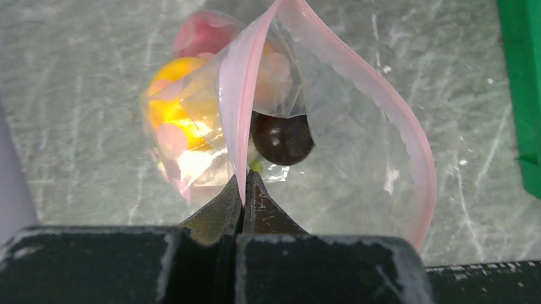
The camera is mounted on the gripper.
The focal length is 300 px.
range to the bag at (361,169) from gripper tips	252 mm
